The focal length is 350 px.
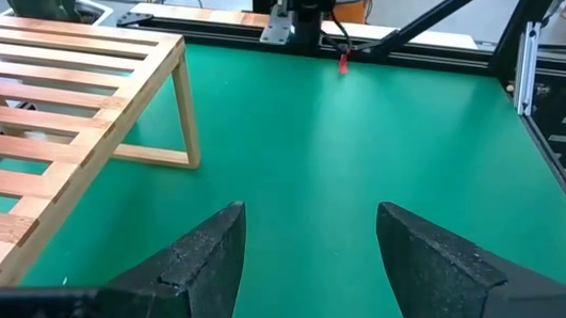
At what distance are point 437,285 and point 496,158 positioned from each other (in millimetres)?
468

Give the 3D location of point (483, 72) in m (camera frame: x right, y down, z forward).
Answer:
(0.361, -0.157, 0.619)

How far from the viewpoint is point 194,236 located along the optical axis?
0.080 meters

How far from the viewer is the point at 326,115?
51.7cm

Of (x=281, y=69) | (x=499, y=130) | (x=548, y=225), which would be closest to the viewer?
(x=548, y=225)

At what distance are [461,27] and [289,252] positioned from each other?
2772mm

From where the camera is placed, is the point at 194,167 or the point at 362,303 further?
the point at 194,167

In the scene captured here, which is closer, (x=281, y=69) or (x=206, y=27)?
(x=281, y=69)

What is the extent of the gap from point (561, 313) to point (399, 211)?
0.170ft

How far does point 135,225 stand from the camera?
0.367 metres

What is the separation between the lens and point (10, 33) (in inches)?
12.21

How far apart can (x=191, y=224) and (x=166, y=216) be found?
3.1 cm

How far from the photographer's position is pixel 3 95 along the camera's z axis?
0.242 metres

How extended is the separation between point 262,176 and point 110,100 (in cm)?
21.6

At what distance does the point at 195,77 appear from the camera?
1.888ft

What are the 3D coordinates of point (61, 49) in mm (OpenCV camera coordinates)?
(-199, -98, 304)

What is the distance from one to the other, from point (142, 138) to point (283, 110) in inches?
8.01

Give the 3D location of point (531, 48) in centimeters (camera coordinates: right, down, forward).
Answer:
(40.0, -17.8, 55.1)

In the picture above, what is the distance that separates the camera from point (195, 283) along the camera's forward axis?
6.2cm

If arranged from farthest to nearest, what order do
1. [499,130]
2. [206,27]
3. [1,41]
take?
[206,27] > [499,130] > [1,41]

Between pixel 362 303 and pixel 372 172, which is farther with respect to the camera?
pixel 372 172

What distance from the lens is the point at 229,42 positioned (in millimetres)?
652

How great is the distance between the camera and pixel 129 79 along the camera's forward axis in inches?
10.40
